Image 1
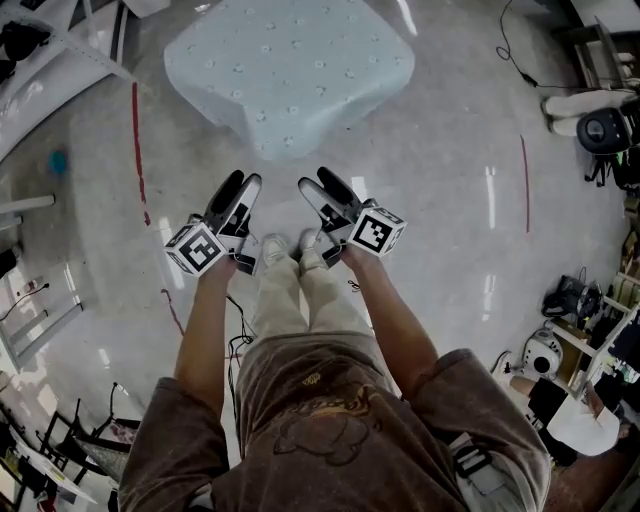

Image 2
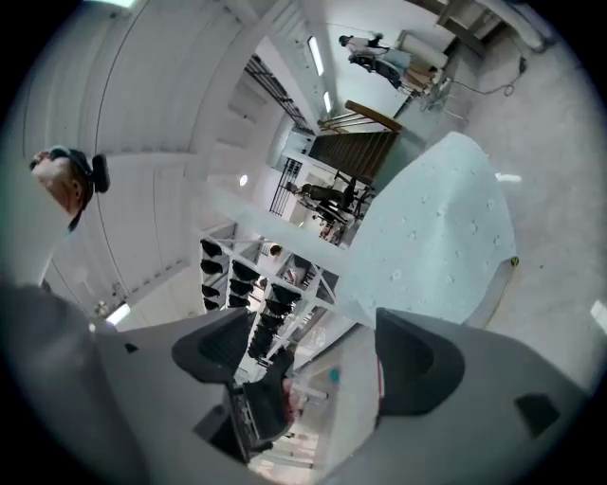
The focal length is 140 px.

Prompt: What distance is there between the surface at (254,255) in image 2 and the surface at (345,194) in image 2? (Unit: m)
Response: 1.7

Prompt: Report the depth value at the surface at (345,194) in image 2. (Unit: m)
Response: 2.3

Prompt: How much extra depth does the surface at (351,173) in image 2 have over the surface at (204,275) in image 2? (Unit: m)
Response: 1.4

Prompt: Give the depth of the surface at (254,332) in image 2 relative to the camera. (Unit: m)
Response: 1.7

